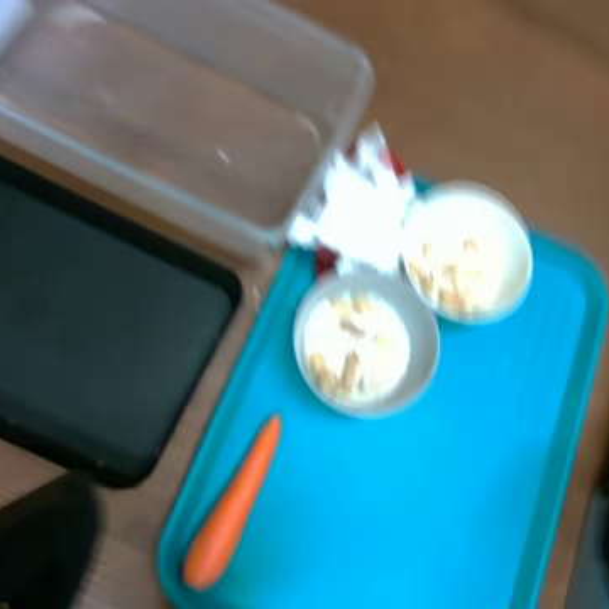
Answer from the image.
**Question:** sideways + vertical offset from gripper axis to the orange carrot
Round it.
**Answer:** Left: 10 centimeters; down: 26 centimeters.

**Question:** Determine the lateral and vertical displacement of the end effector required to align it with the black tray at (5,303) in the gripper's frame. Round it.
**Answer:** Left: 28 centimeters; down: 12 centimeters.

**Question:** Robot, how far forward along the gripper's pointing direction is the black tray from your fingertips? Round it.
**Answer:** About 33 centimeters.

